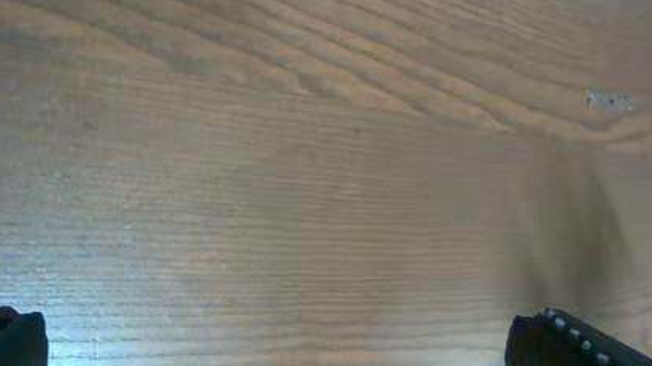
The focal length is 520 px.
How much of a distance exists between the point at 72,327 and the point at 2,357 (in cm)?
17.9

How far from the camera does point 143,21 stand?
0.254 metres

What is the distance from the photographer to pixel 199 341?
0.932 feet

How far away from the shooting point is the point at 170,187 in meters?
0.268

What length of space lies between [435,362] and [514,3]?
28.8 cm

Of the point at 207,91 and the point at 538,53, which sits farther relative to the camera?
the point at 538,53

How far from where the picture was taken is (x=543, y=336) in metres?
0.098

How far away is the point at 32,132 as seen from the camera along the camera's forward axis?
0.228m

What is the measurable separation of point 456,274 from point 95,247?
0.263 m

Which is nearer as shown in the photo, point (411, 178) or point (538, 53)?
point (411, 178)

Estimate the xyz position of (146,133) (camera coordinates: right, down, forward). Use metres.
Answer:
(-0.093, -0.025, 0.259)

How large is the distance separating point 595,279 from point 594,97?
17.2 cm

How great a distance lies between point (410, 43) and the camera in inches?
14.17

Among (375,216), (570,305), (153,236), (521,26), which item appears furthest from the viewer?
(570,305)

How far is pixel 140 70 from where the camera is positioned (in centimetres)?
25.4

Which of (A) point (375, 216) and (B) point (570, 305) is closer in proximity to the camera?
(A) point (375, 216)

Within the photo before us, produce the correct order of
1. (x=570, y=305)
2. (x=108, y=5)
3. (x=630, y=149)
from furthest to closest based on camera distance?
(x=630, y=149), (x=570, y=305), (x=108, y=5)

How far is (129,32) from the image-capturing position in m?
0.250

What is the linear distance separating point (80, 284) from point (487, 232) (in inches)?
11.91

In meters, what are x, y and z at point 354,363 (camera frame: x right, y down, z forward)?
(0.018, 0.119, 0.349)

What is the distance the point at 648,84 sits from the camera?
555mm

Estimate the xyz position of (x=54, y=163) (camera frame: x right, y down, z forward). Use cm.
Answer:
(-12.9, -0.9, 23.4)

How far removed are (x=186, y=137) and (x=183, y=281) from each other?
7.8 centimetres
